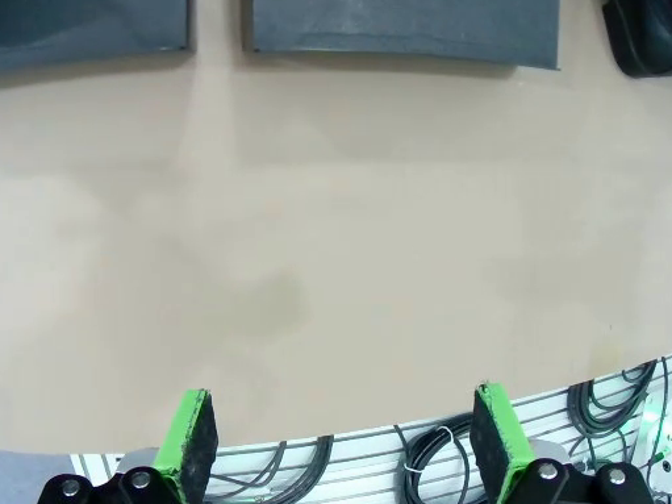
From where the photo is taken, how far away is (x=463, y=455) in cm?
56.0

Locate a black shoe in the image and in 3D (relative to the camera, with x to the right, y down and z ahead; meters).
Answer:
[660, 13], at (0.277, -0.205, 0.299)

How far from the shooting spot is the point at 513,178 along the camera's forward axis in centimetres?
36.9

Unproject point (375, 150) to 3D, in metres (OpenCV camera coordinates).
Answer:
(0.029, -0.074, 0.343)

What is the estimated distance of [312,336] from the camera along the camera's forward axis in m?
0.354

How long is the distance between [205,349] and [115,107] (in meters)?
0.189

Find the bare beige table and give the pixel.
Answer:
[304, 249]

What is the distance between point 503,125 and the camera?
14.19 inches

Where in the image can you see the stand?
(407, 0)

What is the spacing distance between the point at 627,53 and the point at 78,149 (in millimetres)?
473

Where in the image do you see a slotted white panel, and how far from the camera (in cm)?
(355, 474), 53.9 cm

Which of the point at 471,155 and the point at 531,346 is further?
the point at 531,346

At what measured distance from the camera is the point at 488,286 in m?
0.378

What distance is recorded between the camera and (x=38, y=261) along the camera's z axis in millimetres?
305

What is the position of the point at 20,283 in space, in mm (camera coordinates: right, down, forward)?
(-239, 22, 304)

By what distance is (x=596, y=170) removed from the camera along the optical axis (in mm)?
385

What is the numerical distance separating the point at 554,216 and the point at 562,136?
0.232ft

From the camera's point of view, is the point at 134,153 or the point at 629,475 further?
the point at 134,153

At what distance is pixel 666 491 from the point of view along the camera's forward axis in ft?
2.021

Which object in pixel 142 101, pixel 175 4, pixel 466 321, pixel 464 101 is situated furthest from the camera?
pixel 466 321

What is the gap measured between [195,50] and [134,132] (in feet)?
0.236
